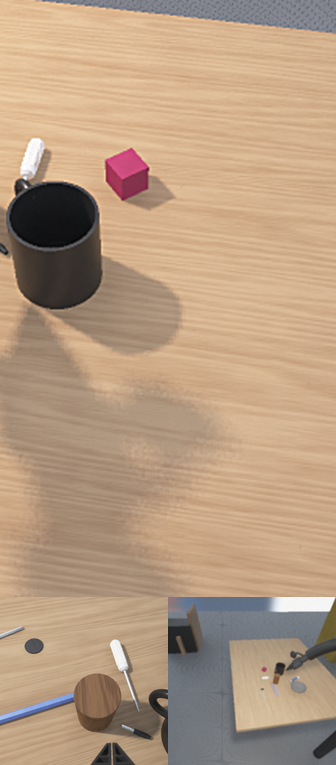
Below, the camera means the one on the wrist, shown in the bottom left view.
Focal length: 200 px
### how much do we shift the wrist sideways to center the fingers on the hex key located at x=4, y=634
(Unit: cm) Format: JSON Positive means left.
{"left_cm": 15.2}

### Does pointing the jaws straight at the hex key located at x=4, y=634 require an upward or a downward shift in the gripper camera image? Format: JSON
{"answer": "up"}

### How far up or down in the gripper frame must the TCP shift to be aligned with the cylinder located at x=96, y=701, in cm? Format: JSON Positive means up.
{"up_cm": 0.7}

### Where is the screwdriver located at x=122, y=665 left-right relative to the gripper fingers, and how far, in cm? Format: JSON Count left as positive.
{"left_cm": -1.7}

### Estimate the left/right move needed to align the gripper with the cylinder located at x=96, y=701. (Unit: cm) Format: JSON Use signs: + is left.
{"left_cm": 1.3}

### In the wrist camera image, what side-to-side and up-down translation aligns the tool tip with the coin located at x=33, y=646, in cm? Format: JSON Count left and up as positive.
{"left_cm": 11.0, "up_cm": 5.0}

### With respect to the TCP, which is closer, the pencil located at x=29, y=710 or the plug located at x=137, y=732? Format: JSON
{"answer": "plug"}

